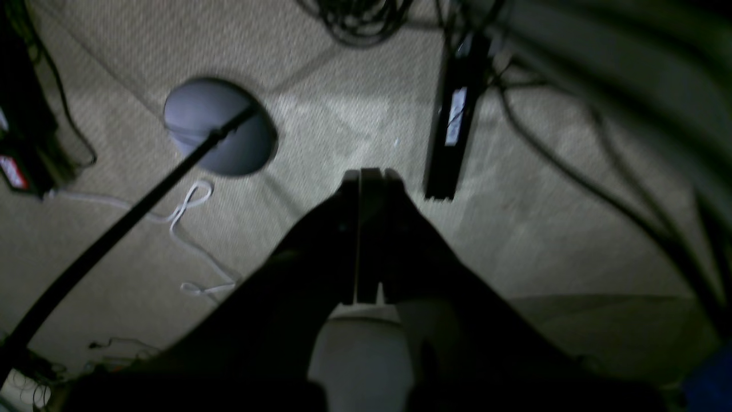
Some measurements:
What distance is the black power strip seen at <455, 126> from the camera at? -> 64.5 cm
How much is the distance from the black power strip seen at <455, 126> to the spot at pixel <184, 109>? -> 57.4 cm
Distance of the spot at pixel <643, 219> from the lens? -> 78.4 cm
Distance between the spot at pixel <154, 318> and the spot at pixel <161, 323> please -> 3.9 cm
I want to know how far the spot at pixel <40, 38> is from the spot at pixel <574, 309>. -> 158.6 cm
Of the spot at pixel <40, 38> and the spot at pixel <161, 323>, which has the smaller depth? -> the spot at pixel <40, 38>
